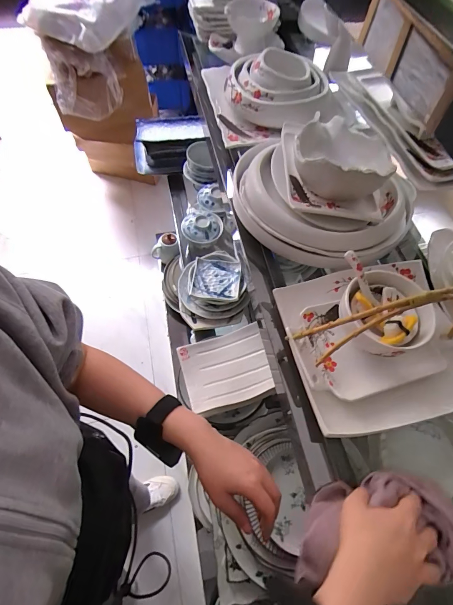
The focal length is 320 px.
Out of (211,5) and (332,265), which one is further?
(211,5)

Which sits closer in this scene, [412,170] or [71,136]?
[412,170]

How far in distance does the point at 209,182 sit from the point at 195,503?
1.061m

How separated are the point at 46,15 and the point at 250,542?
2007 millimetres

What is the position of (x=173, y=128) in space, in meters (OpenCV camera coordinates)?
(-0.198, -0.648, 1.200)

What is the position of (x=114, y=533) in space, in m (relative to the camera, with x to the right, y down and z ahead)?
(-0.134, 0.276, 0.385)

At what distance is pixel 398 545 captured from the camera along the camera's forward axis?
0.297 meters

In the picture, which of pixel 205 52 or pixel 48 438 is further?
pixel 205 52

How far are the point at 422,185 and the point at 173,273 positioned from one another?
1030 mm

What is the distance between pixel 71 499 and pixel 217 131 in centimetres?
72.8

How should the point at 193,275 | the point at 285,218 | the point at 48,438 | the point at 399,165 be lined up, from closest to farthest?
the point at 48,438, the point at 285,218, the point at 399,165, the point at 193,275

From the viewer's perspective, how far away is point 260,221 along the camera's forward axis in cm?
53.3

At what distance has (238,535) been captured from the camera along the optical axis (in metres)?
0.549

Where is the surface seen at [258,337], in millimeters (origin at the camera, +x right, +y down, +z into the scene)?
(68, 75, 690)

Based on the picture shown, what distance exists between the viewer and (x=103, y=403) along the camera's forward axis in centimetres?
42.2

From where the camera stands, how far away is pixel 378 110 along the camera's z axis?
0.740m

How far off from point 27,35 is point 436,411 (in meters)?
2.167

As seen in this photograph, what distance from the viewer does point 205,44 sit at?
0.936 m

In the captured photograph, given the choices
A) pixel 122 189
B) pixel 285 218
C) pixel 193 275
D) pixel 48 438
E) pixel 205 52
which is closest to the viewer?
pixel 48 438

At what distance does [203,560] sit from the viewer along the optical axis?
111.5 cm

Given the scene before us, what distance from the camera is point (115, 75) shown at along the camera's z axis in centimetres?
152.6

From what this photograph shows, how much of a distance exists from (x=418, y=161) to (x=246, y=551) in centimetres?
79.2

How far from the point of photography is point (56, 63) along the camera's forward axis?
1489 millimetres
